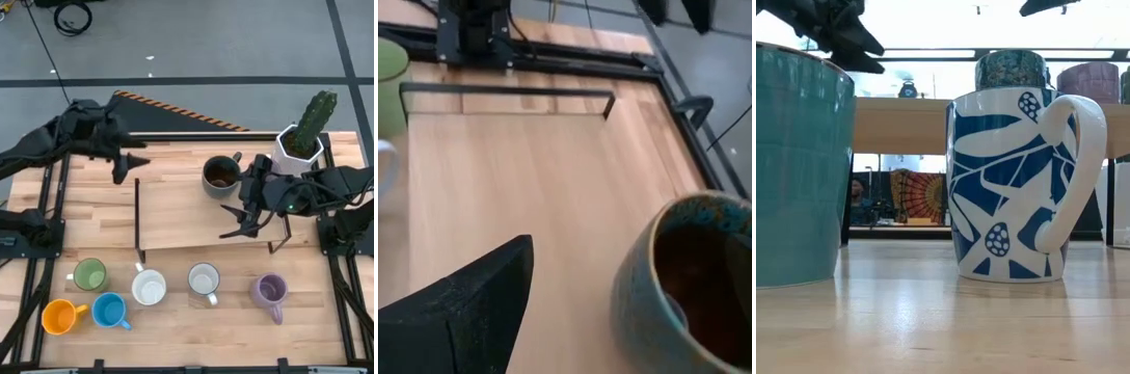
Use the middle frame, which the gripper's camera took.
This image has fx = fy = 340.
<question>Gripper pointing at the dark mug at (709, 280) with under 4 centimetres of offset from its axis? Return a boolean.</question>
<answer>false</answer>
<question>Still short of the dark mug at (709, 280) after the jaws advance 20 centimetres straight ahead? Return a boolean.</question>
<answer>false</answer>
